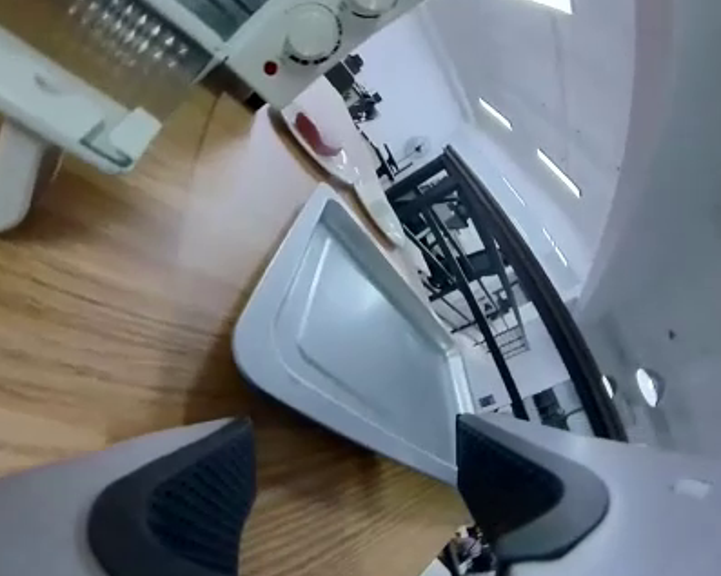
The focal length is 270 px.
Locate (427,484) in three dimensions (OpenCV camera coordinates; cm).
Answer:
(5.4, 15.9, 19.0)

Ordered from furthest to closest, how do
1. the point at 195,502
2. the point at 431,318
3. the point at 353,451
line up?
the point at 431,318, the point at 353,451, the point at 195,502

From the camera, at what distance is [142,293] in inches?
3.71

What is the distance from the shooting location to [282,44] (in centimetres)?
18.9

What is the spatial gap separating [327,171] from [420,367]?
0.274m

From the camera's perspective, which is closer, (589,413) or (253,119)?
(253,119)

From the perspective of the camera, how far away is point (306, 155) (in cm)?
31.3

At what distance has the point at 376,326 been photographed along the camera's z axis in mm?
258

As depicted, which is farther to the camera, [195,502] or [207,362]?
[207,362]

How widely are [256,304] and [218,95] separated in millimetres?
224

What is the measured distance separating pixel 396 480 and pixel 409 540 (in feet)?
0.139

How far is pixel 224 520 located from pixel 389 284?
27.2 cm

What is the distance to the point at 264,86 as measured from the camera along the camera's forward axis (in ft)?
0.712

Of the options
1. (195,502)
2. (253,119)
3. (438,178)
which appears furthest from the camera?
(438,178)

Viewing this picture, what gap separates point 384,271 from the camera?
12.36 inches

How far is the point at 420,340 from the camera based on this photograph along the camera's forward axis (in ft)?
1.103

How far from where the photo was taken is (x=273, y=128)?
0.274m

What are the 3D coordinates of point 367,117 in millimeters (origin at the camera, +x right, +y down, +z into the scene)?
(85, -2084, 3027)

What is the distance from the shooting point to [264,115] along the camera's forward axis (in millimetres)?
269

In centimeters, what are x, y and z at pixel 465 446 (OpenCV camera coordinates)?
(4.3, 6.5, 10.0)

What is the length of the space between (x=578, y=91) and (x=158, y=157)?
4.507 meters

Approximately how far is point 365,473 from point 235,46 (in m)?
0.345

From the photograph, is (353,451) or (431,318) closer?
(353,451)
